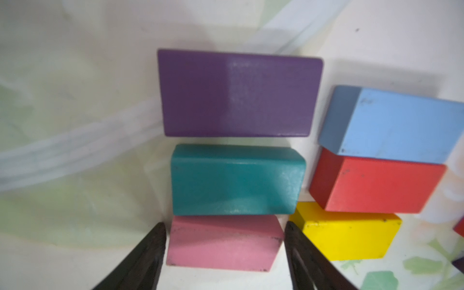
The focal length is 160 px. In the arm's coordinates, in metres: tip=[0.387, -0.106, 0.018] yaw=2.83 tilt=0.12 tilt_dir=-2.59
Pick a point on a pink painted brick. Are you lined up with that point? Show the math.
Pink painted brick: at (220, 247)
Where the gripper would land: (227, 232)
Gap right in the picture ≈ -0.004 m
Gap up in the picture ≈ 0.002 m
Picture right, in the arm's axes = (cos(yaw), sin(yaw)) = (cos(2.83), sin(2.83)) = (-0.952, 0.307)
Picture up, in the arm's axes = (-sin(yaw), cos(yaw)) = (-0.307, -0.952)
Move = gap right × picture right + gap up × picture up = -0.004 × (-0.952, 0.307) + 0.002 × (-0.307, -0.952) = (0.003, -0.003) m
New position = tip + move = (0.387, -0.106) + (0.003, -0.003) = (0.390, -0.109) m
Distance to move = √(0.003² + (-0.003)²) = 0.004 m
Lined up (within 0.02 m)? 0.004 < 0.02, so yes
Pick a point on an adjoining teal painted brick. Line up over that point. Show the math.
Adjoining teal painted brick: at (235, 180)
Where the gripper would land: (227, 232)
Gap right in the picture ≈ 0.004 m
Gap up in the picture ≈ 0.038 m
Picture right, in the arm's axes = (cos(yaw), sin(yaw)) = (cos(2.83), sin(2.83)) = (-0.952, 0.307)
Picture up, in the arm's axes = (-sin(yaw), cos(yaw)) = (-0.307, -0.952)
Move = gap right × picture right + gap up × picture up = 0.004 × (-0.952, 0.307) + 0.038 × (-0.307, -0.952) = (-0.015, -0.035) m
New position = tip + move = (0.387, -0.106) + (-0.015, -0.035) = (0.372, -0.141) m
Distance to move = √((-0.015)² + (-0.035)²) = 0.038 m
Lined up to begin with (within 0.02 m)? 0.038 ≥ 0.02, so no
